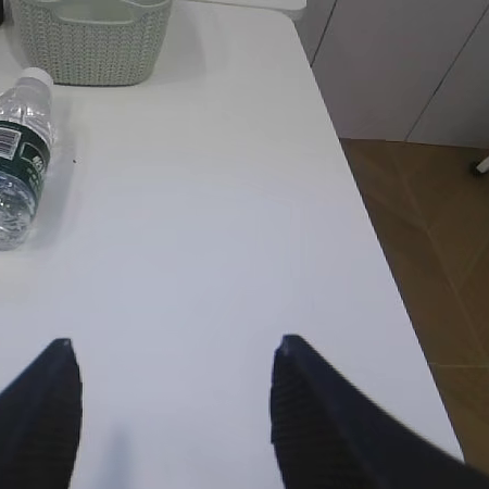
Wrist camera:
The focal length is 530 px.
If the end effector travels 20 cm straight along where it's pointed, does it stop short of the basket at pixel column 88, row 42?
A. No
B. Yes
B
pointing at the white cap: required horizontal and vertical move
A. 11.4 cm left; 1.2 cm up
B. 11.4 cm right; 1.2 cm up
A
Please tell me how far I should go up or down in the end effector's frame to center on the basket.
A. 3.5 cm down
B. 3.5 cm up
B
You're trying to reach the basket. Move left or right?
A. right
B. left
B
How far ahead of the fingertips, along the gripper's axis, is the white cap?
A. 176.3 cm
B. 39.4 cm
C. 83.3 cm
B
